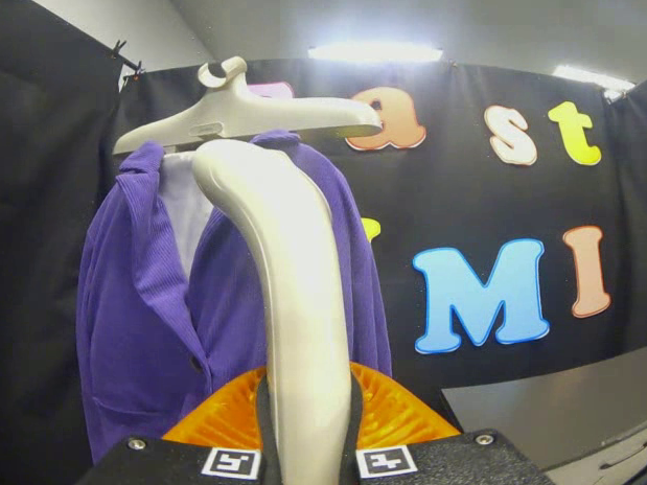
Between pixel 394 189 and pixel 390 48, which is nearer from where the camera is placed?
pixel 394 189

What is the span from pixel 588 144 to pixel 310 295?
1196 millimetres

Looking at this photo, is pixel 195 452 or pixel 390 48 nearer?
pixel 195 452

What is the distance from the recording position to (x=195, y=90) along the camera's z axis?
38.20 inches

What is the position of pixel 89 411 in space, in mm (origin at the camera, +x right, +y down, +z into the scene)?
(-324, 288, 344)

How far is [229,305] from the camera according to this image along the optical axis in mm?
316

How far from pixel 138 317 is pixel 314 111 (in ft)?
1.096

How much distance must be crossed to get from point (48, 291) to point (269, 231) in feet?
2.755

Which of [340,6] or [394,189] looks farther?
[340,6]

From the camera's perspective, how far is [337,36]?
2.319 meters

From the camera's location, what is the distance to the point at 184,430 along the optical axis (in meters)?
0.081

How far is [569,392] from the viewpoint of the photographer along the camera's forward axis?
0.404m

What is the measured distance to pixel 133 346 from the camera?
330 mm

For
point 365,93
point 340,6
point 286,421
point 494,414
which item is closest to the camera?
point 286,421

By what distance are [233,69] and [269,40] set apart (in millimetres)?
2588

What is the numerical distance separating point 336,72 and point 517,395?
1078 mm

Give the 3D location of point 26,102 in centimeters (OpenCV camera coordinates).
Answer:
(-81.1, -41.4, 58.9)

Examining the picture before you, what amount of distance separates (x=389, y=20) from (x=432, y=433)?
2.868 metres

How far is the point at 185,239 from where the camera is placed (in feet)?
1.173

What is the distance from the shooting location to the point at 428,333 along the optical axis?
2.548 ft

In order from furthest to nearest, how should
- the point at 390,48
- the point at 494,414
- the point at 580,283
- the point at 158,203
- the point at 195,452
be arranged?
the point at 390,48 > the point at 580,283 > the point at 494,414 > the point at 158,203 > the point at 195,452

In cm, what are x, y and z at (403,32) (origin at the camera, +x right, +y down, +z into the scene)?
(67.7, -190.7, 221.1)

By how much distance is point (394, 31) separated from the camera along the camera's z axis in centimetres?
221.3
